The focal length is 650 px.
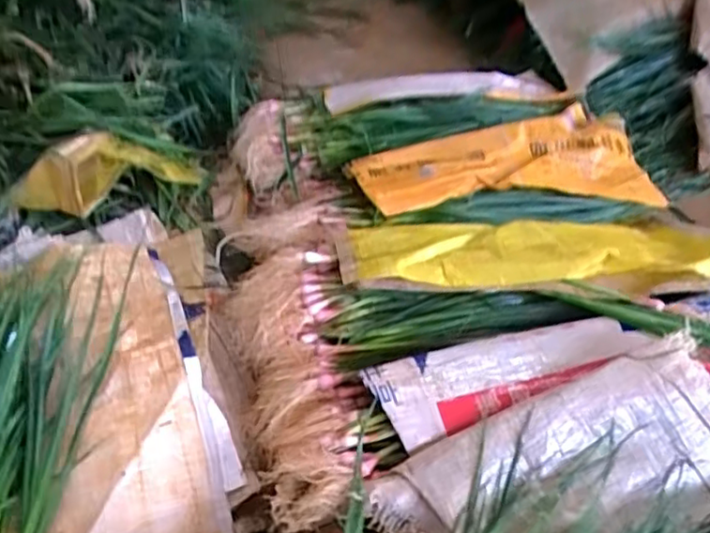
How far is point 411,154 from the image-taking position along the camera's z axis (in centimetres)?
108.6

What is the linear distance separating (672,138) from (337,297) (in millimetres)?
790

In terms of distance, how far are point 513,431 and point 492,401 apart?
0.05 m

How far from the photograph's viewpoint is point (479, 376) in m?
0.66

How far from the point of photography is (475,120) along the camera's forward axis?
1.13 metres

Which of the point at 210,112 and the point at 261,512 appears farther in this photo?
the point at 210,112

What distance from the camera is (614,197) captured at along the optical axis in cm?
103.7

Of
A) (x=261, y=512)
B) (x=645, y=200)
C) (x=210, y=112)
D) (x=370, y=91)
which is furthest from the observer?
(x=210, y=112)

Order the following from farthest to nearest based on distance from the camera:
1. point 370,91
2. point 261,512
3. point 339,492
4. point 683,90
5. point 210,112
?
point 210,112 > point 683,90 > point 370,91 > point 261,512 > point 339,492

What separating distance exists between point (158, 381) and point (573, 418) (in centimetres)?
47.0

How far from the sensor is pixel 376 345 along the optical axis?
0.80 m

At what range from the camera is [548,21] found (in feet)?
4.49

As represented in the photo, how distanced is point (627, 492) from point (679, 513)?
0.04m

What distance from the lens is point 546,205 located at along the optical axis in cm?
101.4

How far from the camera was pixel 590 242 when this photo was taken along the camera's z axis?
83.3 centimetres

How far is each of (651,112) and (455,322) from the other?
0.76 meters

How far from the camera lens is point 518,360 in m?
0.67

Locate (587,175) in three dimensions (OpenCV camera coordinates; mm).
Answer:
(379, -149, 1055)

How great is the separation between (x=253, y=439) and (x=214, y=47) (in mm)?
1127

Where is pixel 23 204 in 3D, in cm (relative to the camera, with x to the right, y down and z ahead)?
(-60.6, -11.4, 118.3)

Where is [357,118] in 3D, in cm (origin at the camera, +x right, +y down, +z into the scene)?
(0.5, -26.3, 115.2)

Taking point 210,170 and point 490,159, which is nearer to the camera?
point 490,159

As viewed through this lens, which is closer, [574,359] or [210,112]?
[574,359]
